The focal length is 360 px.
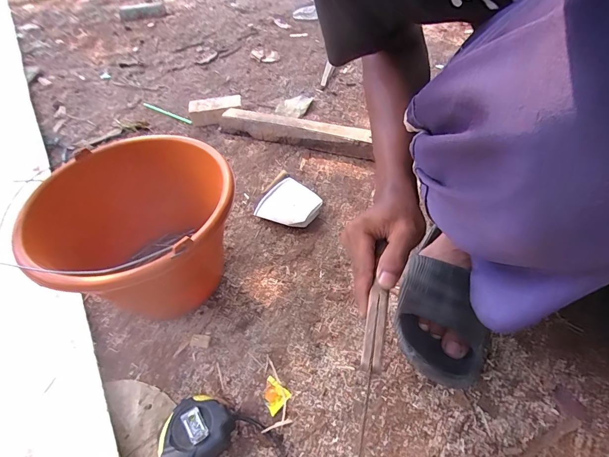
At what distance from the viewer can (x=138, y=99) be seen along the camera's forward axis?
93.1 centimetres

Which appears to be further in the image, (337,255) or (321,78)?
(321,78)

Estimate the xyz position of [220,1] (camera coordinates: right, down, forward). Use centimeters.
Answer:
(-34.5, -92.8, 145.5)

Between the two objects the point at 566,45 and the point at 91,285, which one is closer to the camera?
the point at 566,45

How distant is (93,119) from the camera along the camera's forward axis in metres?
0.883

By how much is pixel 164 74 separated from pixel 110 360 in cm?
87.6

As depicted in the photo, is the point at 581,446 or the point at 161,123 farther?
the point at 161,123

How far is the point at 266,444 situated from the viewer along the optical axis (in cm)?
38.7

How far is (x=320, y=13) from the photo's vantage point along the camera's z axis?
368mm

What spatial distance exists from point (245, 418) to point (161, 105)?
800 millimetres

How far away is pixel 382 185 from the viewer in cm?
40.0

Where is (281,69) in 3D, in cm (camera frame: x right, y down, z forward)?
(-6.5, -45.6, 102.0)

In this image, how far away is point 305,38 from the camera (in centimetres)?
114.6

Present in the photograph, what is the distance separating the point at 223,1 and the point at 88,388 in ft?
5.017

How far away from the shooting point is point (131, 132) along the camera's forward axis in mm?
808

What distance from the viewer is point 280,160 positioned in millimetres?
732

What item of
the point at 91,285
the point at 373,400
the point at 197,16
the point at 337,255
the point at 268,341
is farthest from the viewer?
the point at 197,16

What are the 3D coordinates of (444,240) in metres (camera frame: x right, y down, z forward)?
(0.193, 0.017, 0.489)

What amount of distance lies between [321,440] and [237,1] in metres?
1.585

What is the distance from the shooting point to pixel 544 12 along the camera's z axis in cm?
13.8

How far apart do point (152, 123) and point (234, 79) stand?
0.279m

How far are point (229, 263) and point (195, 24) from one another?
1.121 meters

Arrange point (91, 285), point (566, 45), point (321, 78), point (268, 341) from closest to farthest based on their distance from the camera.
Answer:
point (566, 45), point (91, 285), point (268, 341), point (321, 78)
